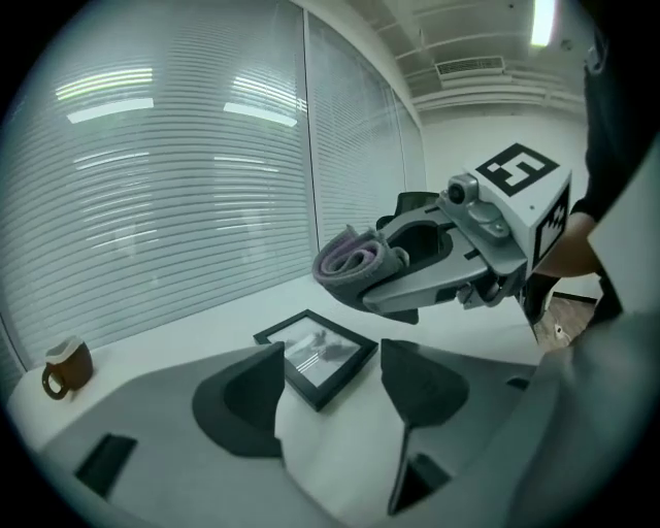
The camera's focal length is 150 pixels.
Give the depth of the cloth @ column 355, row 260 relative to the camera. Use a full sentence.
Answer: The range from the camera to the cloth @ column 355, row 260 is 11.0 centimetres.
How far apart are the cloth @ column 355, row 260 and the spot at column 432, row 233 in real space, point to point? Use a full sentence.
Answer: The segment joining the cloth @ column 355, row 260 and the spot at column 432, row 233 has a length of 9.4 centimetres.
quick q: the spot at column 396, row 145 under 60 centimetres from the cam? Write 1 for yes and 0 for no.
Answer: 0
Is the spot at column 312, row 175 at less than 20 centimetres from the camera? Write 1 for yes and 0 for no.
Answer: 0
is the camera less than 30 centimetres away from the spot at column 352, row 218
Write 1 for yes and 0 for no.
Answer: 0
